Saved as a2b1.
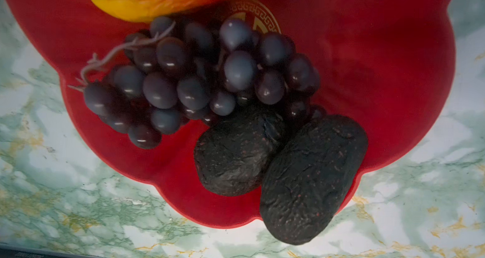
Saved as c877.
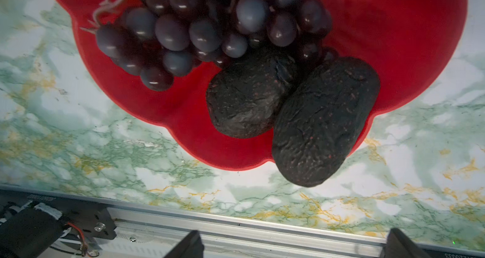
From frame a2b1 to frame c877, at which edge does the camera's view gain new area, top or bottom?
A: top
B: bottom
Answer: B
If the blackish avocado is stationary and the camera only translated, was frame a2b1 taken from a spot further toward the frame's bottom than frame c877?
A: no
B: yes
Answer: A
